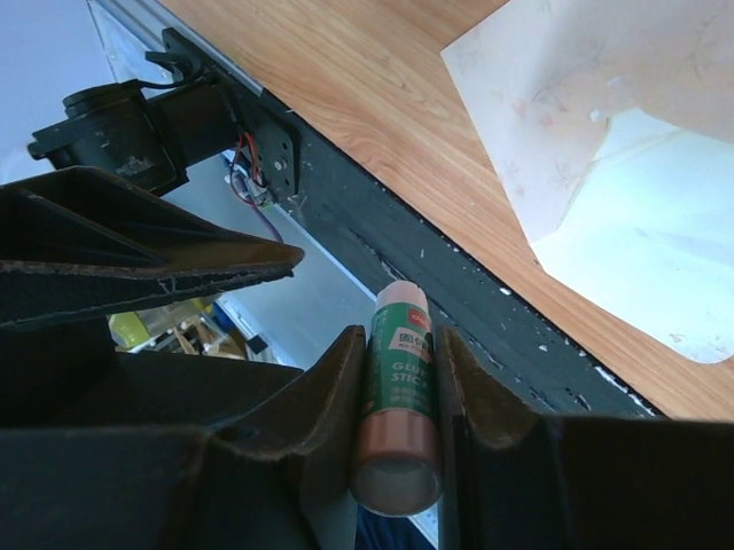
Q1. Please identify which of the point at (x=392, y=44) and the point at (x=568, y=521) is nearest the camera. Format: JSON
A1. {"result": "point at (x=568, y=521)"}

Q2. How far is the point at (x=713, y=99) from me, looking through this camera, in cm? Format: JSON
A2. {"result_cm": 16.4}

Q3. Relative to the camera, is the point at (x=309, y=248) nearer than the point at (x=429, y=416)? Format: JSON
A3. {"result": false}

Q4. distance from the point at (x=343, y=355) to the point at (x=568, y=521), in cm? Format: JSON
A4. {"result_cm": 7.4}

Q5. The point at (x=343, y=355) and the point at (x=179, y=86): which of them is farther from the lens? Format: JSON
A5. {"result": "point at (x=179, y=86)"}

